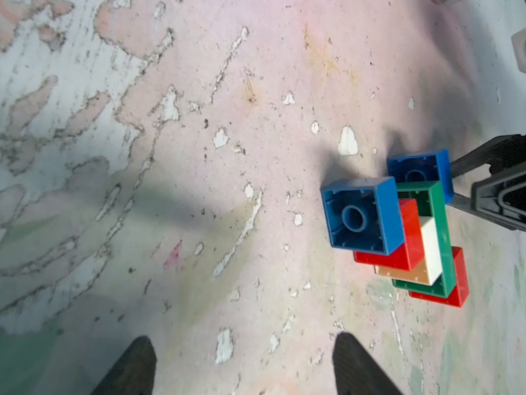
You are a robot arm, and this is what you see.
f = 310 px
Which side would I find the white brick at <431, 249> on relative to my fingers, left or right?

Right.

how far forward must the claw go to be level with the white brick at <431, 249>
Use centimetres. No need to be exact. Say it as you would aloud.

Seven centimetres.

